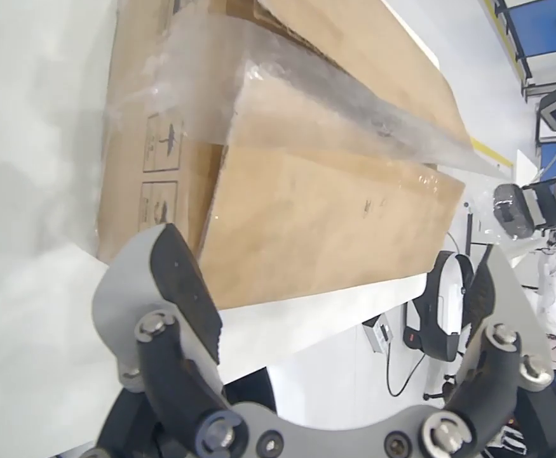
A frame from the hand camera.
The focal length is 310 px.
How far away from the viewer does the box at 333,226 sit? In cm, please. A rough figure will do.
20
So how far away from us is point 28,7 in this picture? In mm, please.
233
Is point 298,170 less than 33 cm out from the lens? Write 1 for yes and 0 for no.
1
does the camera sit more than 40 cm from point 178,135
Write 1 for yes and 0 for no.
0
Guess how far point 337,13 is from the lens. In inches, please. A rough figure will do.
7
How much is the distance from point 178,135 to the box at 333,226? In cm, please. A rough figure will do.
11
